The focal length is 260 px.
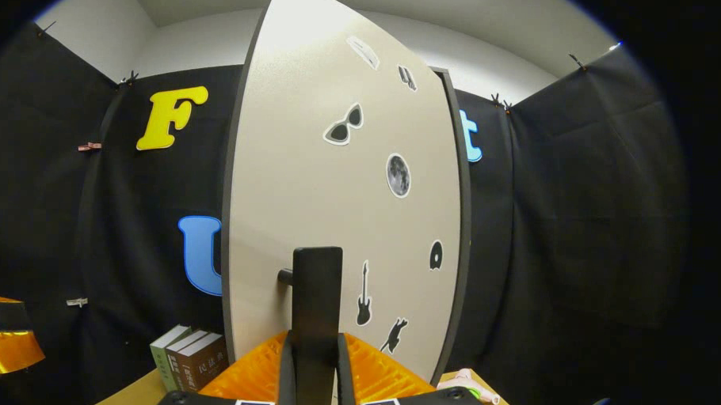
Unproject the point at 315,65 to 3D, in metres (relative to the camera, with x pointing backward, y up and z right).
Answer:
(-0.181, 0.131, -0.031)

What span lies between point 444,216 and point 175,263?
0.797 m

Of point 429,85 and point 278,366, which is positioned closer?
point 278,366

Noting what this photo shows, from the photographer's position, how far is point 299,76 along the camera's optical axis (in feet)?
0.547

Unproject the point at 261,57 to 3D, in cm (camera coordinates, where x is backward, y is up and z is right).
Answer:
(-14.3, 11.9, -6.3)

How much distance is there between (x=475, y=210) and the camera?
977mm

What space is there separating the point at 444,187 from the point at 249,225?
0.279 metres

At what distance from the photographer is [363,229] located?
0.205m

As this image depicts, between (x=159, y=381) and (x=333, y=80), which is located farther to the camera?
(x=159, y=381)

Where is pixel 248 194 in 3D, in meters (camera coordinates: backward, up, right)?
(-0.130, 0.005, -0.061)

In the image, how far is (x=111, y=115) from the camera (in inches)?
24.74

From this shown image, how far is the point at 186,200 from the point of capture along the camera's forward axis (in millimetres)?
688

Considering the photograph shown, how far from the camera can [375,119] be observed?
236 mm

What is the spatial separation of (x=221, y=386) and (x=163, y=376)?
656 millimetres

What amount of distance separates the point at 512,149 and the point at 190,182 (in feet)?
4.546

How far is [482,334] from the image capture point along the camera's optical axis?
3.095 feet

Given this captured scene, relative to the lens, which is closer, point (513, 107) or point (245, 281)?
point (245, 281)

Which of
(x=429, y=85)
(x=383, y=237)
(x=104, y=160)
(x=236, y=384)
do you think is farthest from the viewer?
(x=104, y=160)

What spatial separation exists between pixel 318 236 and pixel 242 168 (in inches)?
2.80

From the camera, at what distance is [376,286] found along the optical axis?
21.6 centimetres

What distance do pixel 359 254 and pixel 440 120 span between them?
28.3cm

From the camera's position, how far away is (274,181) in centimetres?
14.4

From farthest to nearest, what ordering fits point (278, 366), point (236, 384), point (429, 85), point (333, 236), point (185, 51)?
point (185, 51) > point (429, 85) > point (333, 236) > point (278, 366) > point (236, 384)
